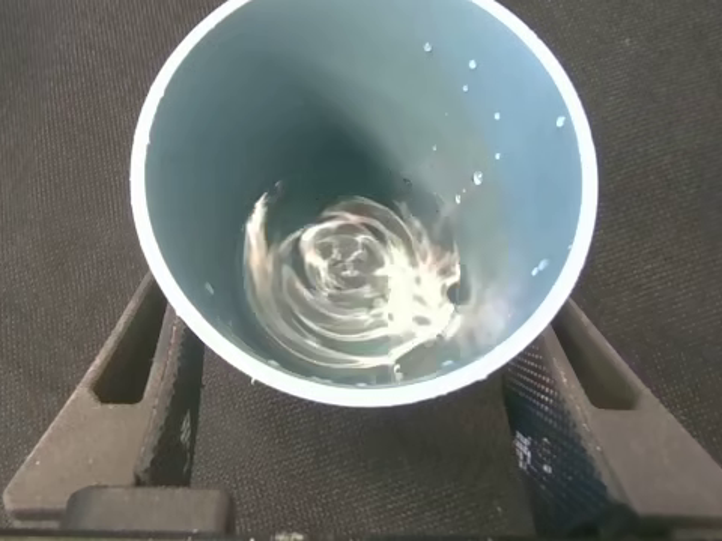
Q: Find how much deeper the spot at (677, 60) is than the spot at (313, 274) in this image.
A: 0.042 meters.
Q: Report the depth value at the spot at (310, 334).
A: It's 0.153 meters away.
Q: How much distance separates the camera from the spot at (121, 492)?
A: Roughly 0.065 meters.
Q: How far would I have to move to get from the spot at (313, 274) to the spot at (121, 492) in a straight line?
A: 0.099 meters or so.
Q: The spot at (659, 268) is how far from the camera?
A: 0.183 meters from the camera.
